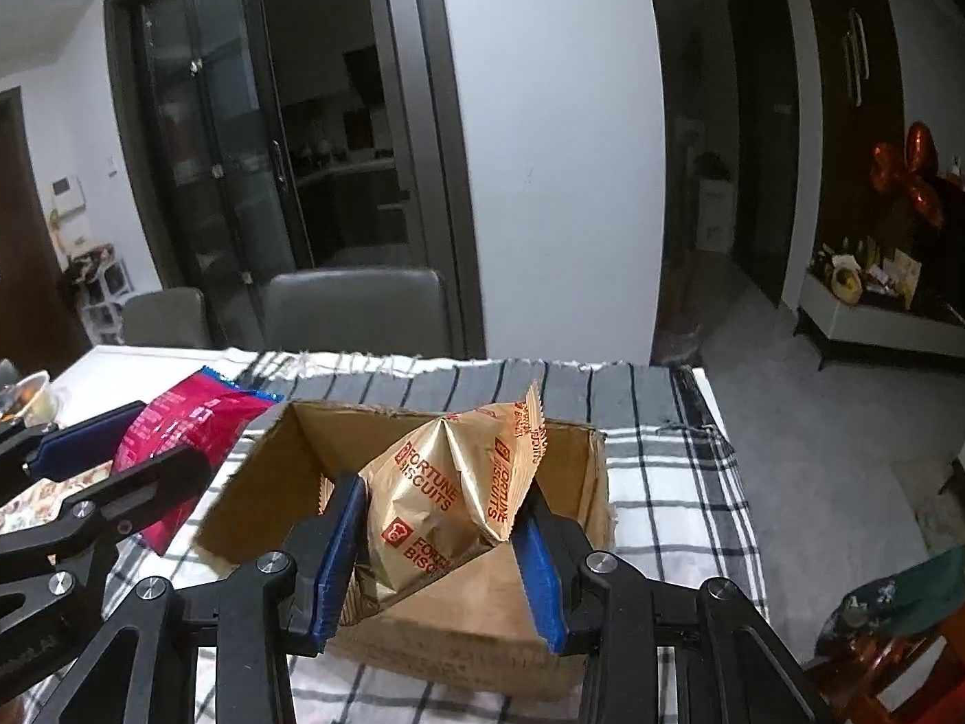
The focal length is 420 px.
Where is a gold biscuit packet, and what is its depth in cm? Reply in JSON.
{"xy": [446, 491], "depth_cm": 10.7}
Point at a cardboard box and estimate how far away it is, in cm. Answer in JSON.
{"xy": [477, 637], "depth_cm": 15.5}
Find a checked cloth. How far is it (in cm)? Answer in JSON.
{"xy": [675, 491], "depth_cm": 36.6}
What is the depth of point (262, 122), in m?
1.315
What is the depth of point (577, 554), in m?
0.080
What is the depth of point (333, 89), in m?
2.944
